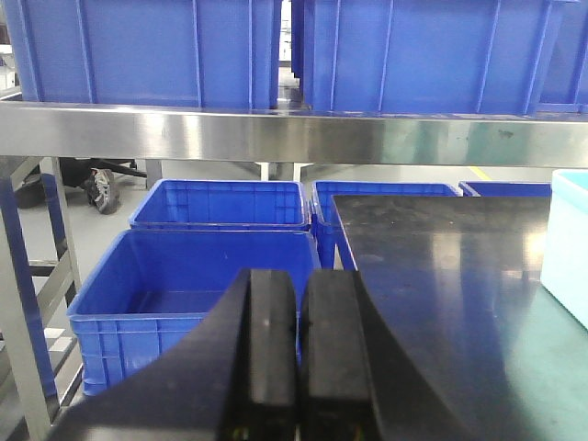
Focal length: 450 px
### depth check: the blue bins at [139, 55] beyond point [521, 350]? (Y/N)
Y

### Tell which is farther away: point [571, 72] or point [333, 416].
Point [571, 72]

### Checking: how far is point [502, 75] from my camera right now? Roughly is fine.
Around 24 inches

